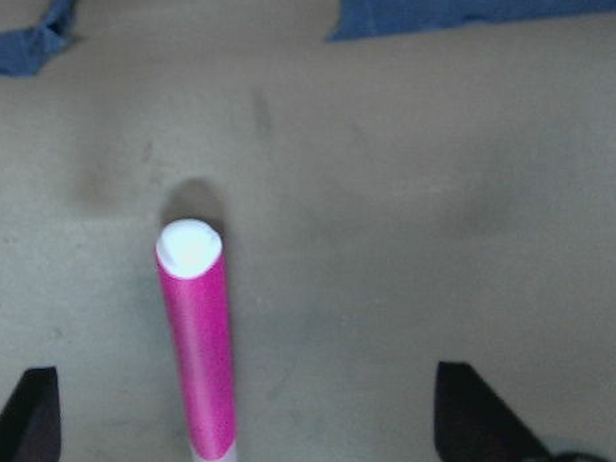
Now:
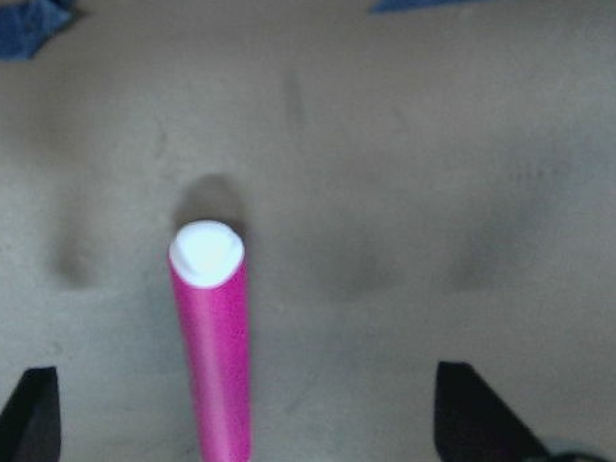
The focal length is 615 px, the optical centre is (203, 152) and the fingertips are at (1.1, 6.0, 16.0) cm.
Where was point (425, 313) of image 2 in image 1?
[391, 306]
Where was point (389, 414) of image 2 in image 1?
[364, 404]
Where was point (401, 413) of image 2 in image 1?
[375, 402]
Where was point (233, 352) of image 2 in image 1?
[214, 339]
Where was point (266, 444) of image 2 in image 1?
[251, 428]
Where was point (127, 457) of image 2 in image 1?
[124, 437]
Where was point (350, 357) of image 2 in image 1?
[325, 347]
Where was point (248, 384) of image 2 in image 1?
[230, 370]
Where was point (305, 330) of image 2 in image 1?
[282, 321]
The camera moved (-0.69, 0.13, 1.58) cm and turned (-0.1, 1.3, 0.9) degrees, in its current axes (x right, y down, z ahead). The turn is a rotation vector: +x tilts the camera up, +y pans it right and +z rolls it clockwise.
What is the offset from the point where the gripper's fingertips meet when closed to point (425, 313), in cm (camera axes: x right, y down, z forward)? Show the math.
In image 1: (391, 306)
Lens distortion: small
Without the rotation = (391, 306) rotated by (0.1, -1.3, -0.9) degrees = (378, 301)
Parallax in x = 378 - 425 = -47 px
Pixels from centre = 378 - 203 = 175 px
Depth = (focal length * move right - pixels from centre * move ahead) / parallax = (615 * (-0.69) - 175 * 1.58) / (-47) = (-424.35 - 276.5) / (-47) = -700.85 / (-47) = 14.9 cm
Right of the camera = (x - centre x) * depth / focal length = (425 - 203) * 14.9 / 615 = 5.4 cm
Down from the camera = (y - centre y) * depth / focal length = (313 - 152) * 14.9 / 615 = 3.9 cm
Offset = (right, down, depth) - fingertips = (5.4, 3.9, 14.9) - (1.1, 6.0, 16.0) = (4.3, -2.1, -1.1) cm
Between the fingers? no
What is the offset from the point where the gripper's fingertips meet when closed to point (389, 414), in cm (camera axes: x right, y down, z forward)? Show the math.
In image 1: (364, 404)
Lens distortion: small
Without the rotation = (364, 404) rotated by (0.1, -1.3, -0.9) degrees = (353, 399)
Parallax in x = 353 - 389 = -36 px
Pixels from centre = 353 - 203 = 150 px
Depth = (focal length * move right - pixels from centre * move ahead) / parallax = (615 * (-0.69) - 150 * 1.58) / (-36) = (-424.35 - 237) / (-36) = -661.35 / (-36) = 18.4 cm
Right of the camera = (x - centre x) * depth / focal length = (389 - 203) * 18.4 / 615 = 5.6 cm
Down from the camera = (y - centre y) * depth / focal length = (414 - 152) * 18.4 / 615 = 7.8 cm
Offset = (right, down, depth) - fingertips = (5.6, 7.8, 18.4) - (1.1, 6.0, 16.0) = (4.5, 1.8, 2.4) cm
Between the fingers? no
